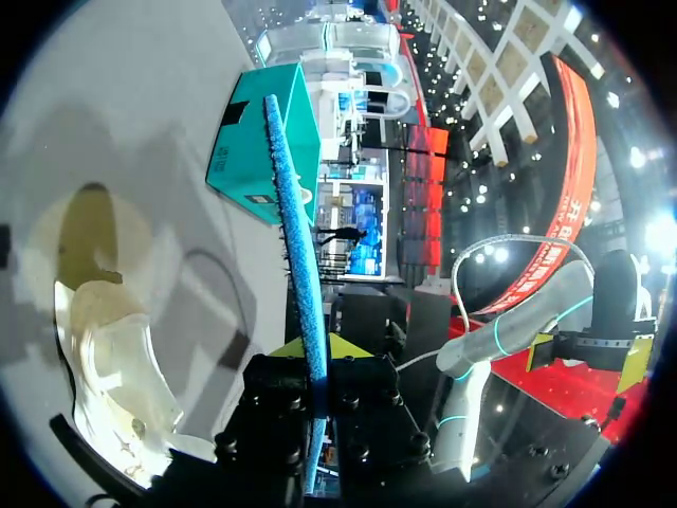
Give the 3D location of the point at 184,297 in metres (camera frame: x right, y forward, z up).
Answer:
(-0.242, 0.307, -0.073)

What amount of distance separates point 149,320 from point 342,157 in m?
6.598

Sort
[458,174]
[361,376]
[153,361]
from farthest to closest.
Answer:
1. [458,174]
2. [153,361]
3. [361,376]

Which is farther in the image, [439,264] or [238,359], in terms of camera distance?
[439,264]

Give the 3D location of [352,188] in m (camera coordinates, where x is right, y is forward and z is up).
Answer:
(0.609, 6.227, 1.848)

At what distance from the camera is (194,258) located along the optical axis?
13.13 inches

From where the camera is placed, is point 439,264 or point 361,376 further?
point 439,264

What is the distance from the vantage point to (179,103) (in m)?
0.223

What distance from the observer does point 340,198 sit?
243.89 inches

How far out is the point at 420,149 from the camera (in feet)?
19.528

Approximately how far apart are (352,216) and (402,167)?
214.2 cm

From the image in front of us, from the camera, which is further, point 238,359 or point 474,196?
point 474,196

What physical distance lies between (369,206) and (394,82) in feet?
11.695

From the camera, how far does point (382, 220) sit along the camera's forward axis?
617.0 centimetres

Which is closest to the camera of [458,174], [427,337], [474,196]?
[427,337]

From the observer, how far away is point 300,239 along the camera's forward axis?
7.8 centimetres

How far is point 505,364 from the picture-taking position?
2.844 meters

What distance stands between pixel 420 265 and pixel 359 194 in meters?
2.691

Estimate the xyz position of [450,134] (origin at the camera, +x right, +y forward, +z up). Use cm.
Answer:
(378.8, 569.8, 378.4)

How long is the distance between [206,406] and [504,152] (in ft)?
20.702

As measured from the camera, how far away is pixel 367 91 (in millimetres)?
4382

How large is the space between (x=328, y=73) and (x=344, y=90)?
0.637 metres

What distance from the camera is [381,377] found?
78mm
